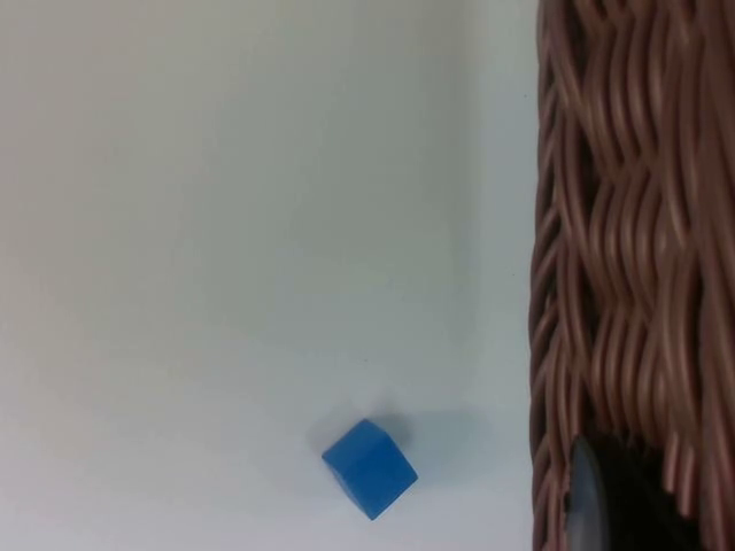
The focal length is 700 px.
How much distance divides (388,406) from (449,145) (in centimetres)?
13.7

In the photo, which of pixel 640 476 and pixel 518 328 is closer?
pixel 640 476

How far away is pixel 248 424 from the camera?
329mm

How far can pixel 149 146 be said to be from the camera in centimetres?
30.5

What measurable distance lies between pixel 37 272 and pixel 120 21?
11.0 centimetres

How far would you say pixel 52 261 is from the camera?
293mm

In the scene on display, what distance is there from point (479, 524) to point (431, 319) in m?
0.12

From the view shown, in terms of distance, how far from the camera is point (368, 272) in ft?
1.14

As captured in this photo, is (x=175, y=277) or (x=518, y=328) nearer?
(x=175, y=277)

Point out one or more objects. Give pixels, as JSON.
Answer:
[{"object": "basket wall", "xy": [633, 264]}]

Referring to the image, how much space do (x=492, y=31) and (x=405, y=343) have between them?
167mm

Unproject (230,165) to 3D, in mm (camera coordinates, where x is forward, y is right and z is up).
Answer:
(319, -64, 55)

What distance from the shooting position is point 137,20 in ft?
0.99

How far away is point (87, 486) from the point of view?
30.3cm

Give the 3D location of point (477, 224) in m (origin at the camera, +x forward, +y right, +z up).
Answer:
(0.370, 0.055, 0.034)

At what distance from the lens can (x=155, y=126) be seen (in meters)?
0.31

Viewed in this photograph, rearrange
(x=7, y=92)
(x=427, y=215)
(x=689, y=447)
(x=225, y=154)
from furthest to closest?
(x=427, y=215) → (x=225, y=154) → (x=7, y=92) → (x=689, y=447)

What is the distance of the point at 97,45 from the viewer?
295 millimetres
